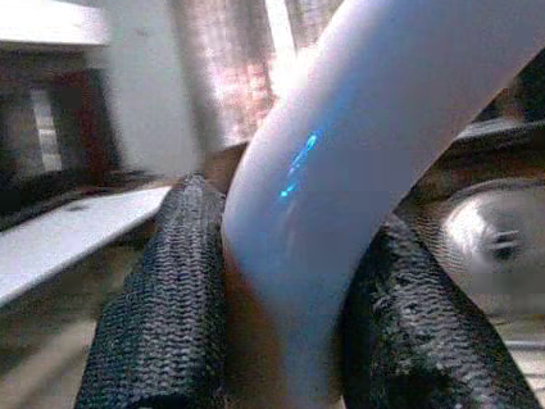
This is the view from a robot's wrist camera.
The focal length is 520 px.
What distance separates the pale dustpan handle near (x=380, y=118) from the camera?
=> 68 millimetres
What distance separates the spot at pixel (x=284, y=101) from the camera?
=> 75 millimetres
What distance separates the spot at pixel (x=441, y=67) from the camera?
=> 67 millimetres
What distance separates the spot at pixel (x=354, y=118) from the camera?
=> 67 millimetres
What distance separates the spot at pixel (x=282, y=351) from the camera?
=> 74 millimetres
